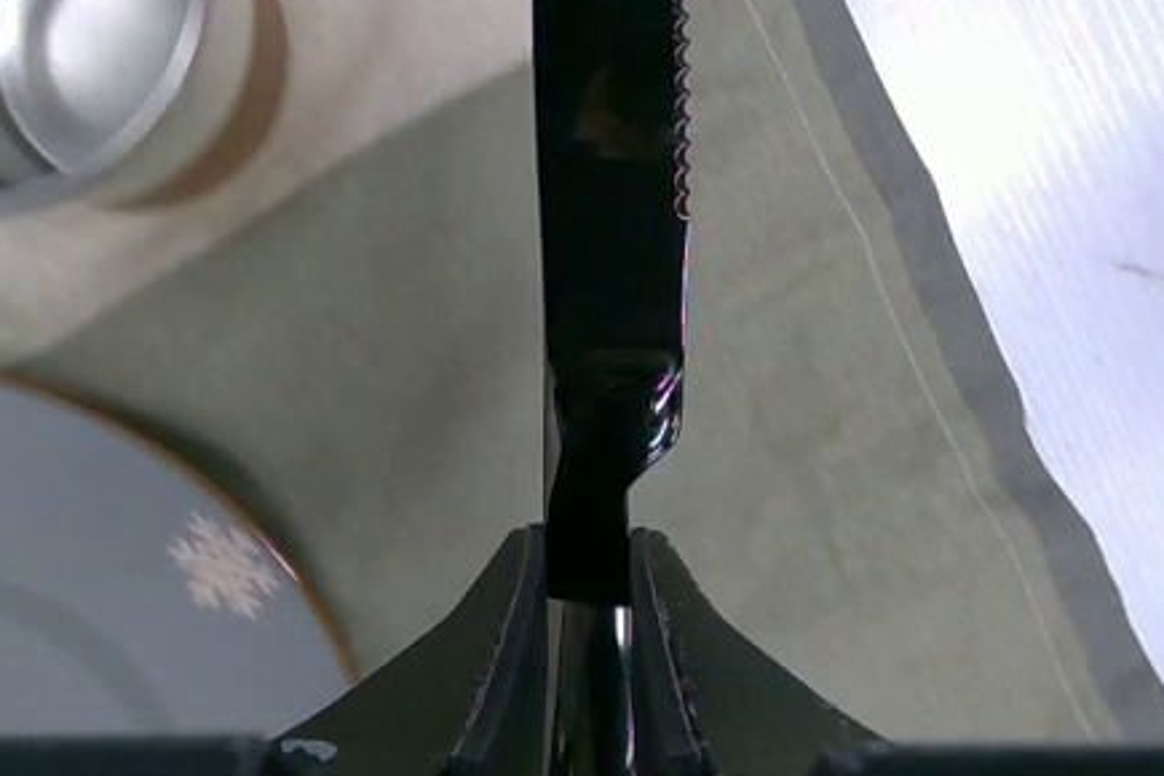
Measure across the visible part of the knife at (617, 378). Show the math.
Physical size: about 1.8 cm
Edges: (550, 378), (682, 378)
Apparent size = 682 - 550 = 132 px
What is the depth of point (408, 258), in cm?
23.2
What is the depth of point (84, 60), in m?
0.22
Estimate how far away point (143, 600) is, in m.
0.23
